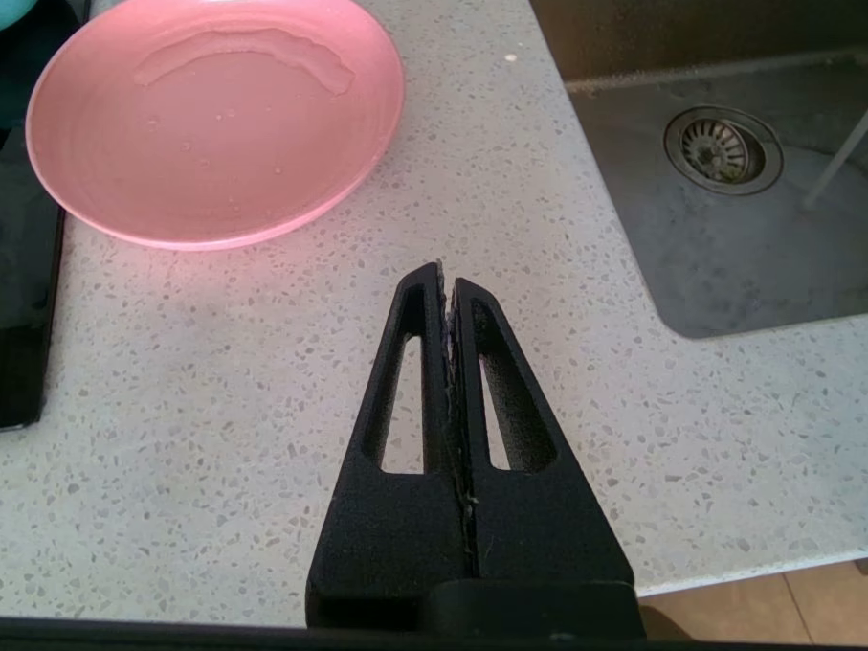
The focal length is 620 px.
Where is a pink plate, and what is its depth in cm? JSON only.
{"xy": [219, 97], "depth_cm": 37.1}
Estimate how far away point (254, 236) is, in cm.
28.8
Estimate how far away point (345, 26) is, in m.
0.37
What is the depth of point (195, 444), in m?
0.27
